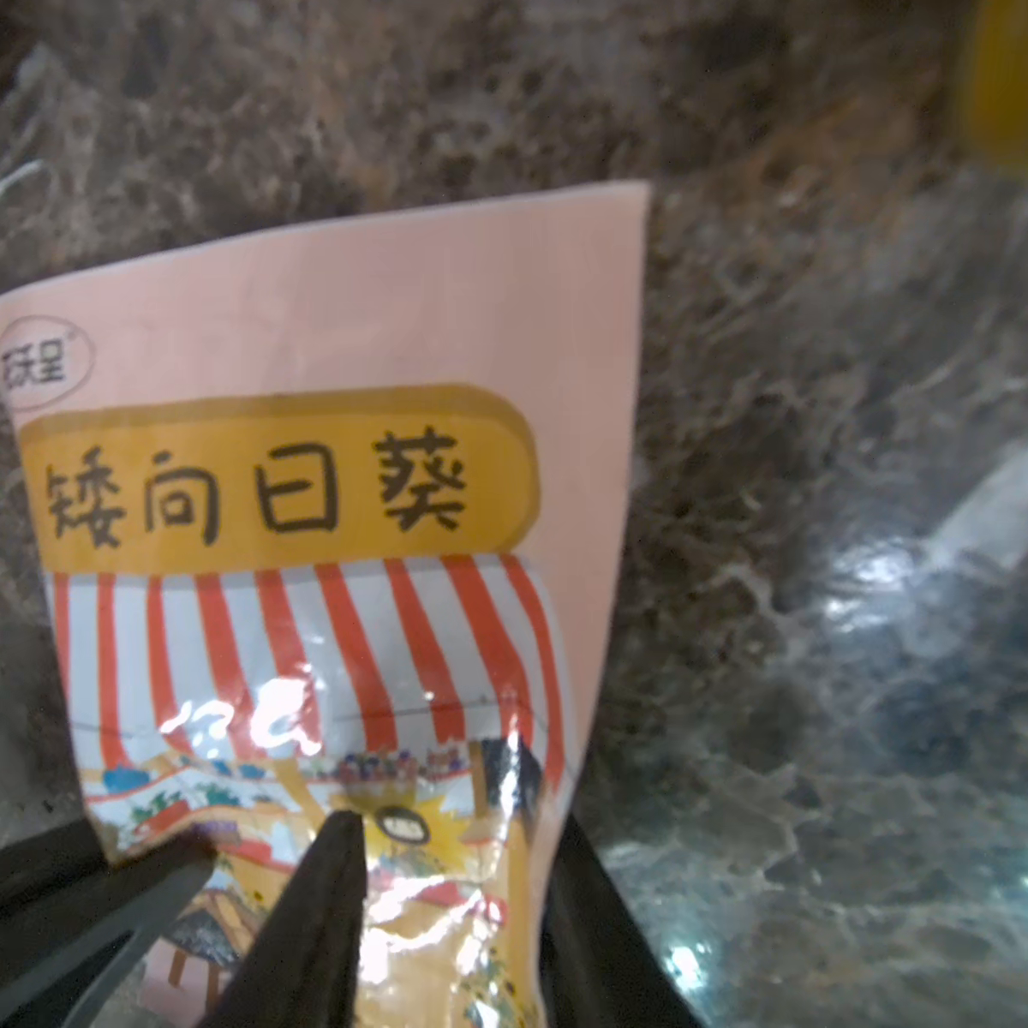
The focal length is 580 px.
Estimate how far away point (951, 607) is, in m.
0.068
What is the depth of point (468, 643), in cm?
7.8
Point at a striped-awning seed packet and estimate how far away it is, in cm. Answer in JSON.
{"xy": [320, 415], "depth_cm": 7.8}
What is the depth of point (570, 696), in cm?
8.4
